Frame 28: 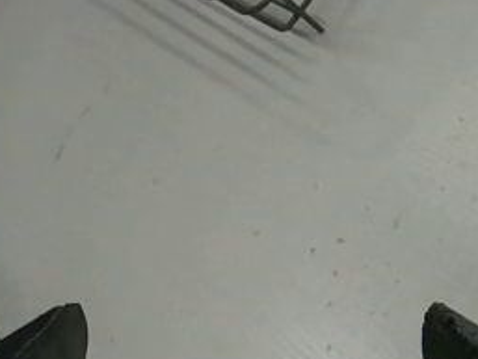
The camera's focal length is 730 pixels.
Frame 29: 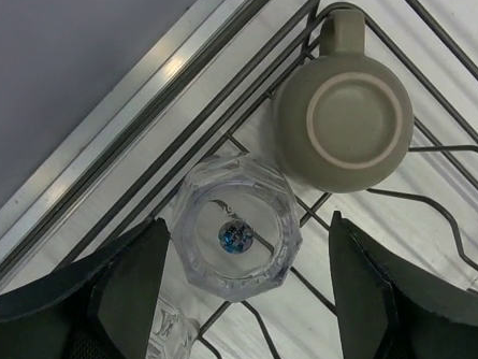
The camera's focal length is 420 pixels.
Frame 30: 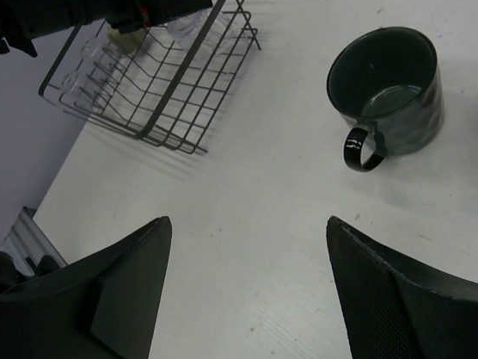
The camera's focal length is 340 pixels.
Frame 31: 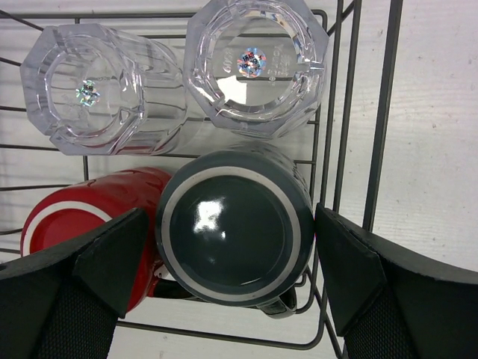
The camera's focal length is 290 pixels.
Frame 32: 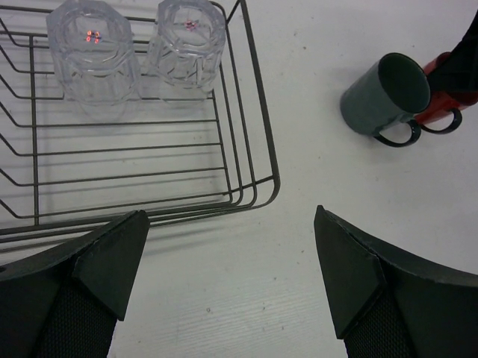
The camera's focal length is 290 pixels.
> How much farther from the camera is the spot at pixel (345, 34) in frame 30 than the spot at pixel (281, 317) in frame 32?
8.4 cm
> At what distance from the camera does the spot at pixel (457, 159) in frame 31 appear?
about 22.3 cm
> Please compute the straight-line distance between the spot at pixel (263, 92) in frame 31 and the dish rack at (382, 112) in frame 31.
about 5.2 cm
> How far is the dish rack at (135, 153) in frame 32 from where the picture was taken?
about 33.0 cm
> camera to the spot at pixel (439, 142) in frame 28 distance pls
about 34.3 cm
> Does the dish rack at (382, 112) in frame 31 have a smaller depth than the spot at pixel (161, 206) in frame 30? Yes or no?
yes
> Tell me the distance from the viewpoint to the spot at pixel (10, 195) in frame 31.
about 29.2 cm
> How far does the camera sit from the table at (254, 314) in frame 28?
about 36.8 cm
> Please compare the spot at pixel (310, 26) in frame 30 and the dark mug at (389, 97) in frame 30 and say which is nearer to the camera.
the dark mug at (389, 97) in frame 30
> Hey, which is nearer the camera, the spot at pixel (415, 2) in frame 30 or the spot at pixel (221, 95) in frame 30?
the spot at pixel (415, 2) in frame 30
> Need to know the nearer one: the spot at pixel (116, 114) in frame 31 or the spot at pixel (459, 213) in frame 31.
the spot at pixel (116, 114) in frame 31
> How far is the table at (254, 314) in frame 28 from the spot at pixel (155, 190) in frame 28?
about 11.0 cm
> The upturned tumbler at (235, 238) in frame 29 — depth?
about 15.3 cm
